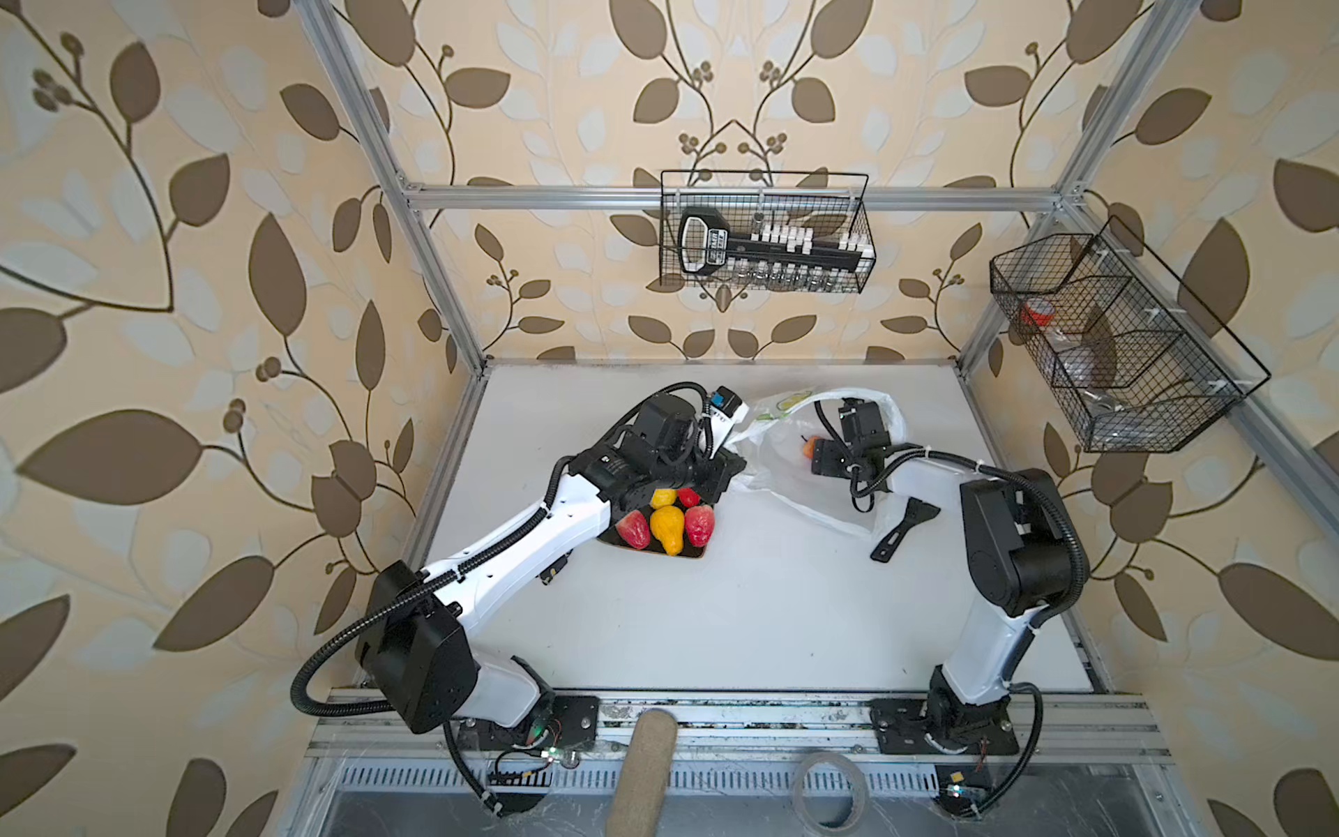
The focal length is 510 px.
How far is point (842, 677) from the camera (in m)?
0.800
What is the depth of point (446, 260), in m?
1.062
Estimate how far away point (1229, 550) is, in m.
0.654
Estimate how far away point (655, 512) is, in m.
0.926
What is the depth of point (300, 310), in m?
0.733
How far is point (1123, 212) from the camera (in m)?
0.814
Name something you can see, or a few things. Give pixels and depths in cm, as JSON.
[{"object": "side wire basket", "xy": [1136, 363], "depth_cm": 74.1}, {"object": "tape roll", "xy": [858, 783], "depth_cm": 69.7}, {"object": "red item in basket", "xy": [1038, 312], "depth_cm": 89.2}, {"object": "rear wire basket", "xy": [708, 240], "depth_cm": 85.0}, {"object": "black socket tool set", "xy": [791, 255], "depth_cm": 83.8}, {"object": "cardboard tube roll", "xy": [641, 782], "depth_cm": 67.9}]
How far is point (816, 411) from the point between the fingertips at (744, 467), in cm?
15.9
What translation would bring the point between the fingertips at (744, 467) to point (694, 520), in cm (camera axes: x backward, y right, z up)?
-14.5, -7.3, -10.9
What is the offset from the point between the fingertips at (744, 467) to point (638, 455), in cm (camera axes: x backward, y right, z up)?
16.8, -14.2, 3.1
